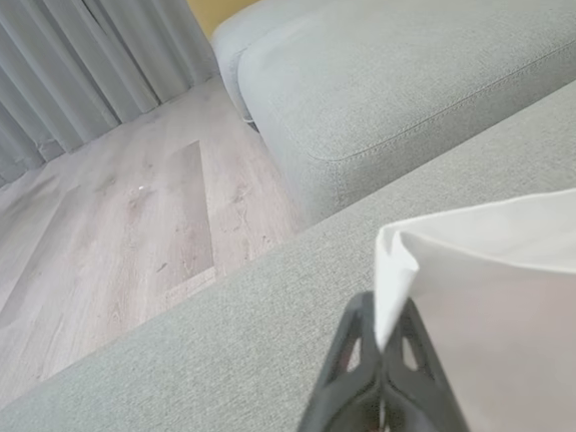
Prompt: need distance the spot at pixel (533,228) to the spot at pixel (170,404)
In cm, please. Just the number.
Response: 23.6

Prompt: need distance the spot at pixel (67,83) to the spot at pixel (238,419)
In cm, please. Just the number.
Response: 373.0

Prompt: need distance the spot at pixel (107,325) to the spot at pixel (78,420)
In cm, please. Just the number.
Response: 100.7

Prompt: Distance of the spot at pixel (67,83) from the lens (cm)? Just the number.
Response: 356.6

